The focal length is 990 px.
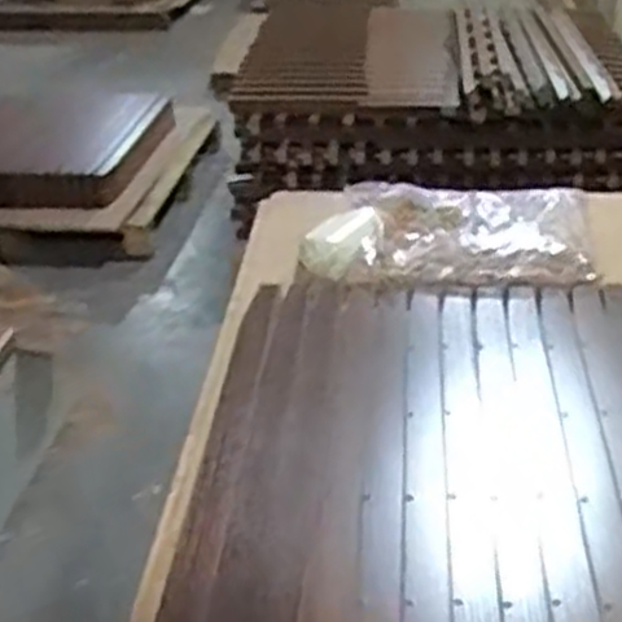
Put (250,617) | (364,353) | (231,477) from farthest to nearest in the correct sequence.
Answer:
(364,353)
(231,477)
(250,617)

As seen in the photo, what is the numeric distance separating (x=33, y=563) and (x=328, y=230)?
1.162m

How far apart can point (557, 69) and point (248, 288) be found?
67.15 inches

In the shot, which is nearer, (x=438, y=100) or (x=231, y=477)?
(x=231, y=477)

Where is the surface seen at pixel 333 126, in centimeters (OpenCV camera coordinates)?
(5.9, -47.5, 256.8)

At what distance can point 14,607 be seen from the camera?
197.4cm

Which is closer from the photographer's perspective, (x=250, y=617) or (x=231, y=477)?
(x=250, y=617)

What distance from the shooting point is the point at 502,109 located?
255.5cm

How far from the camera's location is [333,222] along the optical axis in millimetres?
1334

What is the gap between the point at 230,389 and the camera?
106.0cm

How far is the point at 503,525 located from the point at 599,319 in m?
0.403

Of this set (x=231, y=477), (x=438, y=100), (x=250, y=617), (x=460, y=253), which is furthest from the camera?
(x=438, y=100)

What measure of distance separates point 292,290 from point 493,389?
1.022 feet

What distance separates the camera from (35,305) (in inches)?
91.82

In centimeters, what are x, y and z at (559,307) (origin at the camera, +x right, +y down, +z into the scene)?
(30.4, -0.4, 119.8)

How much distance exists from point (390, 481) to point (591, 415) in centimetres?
22.9

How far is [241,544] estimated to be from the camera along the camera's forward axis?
33.49 inches

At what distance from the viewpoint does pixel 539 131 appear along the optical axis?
2.596 meters

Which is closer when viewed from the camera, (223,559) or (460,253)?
(223,559)

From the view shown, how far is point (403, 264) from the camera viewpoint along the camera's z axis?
4.160 ft

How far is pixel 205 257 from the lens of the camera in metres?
2.957

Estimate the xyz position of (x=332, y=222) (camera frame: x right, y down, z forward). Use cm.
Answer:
(2.9, -11.9, 133.4)

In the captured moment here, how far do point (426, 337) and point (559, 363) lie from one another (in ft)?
0.511
